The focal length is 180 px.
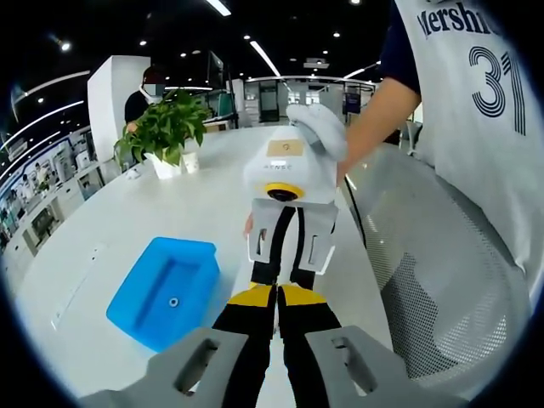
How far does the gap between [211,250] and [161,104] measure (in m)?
0.607

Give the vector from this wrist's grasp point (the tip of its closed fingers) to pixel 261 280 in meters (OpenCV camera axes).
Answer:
(-0.016, 0.015, 0.050)

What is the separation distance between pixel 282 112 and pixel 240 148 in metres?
4.941

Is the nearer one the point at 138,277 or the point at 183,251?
the point at 138,277

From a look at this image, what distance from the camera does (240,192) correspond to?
0.474 m

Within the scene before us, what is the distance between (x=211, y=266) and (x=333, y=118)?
0.742 ft

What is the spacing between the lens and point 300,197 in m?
0.132

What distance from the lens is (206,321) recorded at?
0.182m

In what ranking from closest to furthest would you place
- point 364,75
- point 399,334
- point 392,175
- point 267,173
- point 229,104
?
point 267,173
point 399,334
point 392,175
point 229,104
point 364,75

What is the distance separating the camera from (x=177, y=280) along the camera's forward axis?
0.767ft

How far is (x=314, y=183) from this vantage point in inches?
4.68

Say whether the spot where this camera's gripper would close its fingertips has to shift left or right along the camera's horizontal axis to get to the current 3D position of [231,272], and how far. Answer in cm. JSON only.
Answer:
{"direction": "left", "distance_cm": 6.9}

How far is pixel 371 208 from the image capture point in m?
0.338

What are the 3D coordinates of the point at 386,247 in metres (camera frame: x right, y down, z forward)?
(0.194, 0.074, 0.262)

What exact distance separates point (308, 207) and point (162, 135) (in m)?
0.568

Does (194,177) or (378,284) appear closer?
(378,284)

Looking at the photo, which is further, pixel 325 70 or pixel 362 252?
pixel 325 70

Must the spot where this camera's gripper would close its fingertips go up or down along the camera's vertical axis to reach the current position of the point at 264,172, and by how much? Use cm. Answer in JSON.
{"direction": "up", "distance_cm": 8.0}

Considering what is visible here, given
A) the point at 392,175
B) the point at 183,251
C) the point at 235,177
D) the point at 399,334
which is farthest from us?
the point at 235,177

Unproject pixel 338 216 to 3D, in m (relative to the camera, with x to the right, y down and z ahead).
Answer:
(0.135, 0.024, 0.360)

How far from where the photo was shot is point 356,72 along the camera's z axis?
396.6 cm

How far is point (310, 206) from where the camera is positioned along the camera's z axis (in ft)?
0.541

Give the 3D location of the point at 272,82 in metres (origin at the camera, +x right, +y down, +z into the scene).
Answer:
(-0.065, -3.812, 4.611)

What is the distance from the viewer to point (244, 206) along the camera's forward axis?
1.352 feet

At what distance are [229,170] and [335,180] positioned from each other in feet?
1.791

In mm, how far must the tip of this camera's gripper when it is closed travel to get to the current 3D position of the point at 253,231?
76

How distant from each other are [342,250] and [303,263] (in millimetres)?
152
